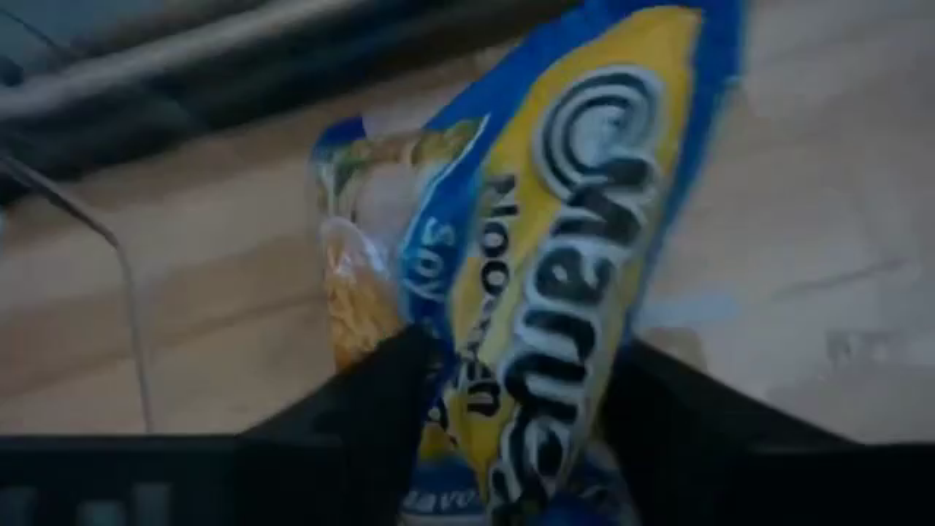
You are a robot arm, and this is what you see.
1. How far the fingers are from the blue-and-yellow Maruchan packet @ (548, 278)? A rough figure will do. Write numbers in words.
Four centimetres.
